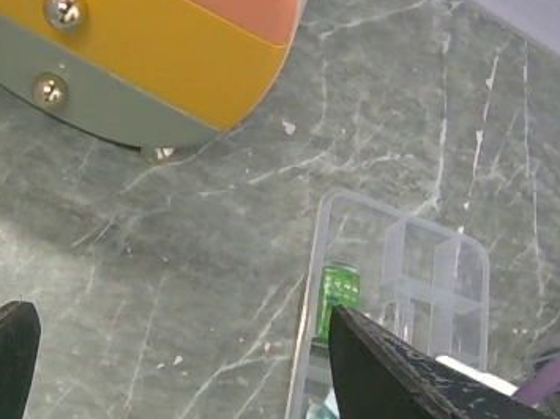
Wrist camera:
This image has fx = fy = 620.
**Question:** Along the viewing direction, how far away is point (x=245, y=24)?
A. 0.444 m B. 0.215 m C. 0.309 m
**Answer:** C.

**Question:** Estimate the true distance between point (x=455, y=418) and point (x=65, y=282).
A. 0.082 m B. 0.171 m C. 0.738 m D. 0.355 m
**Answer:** D.

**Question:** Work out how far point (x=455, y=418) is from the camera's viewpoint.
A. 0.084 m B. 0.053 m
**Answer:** A.

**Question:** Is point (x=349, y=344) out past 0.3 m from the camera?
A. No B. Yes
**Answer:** A.

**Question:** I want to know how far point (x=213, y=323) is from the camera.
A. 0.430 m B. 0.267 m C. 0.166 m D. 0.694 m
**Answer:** A.

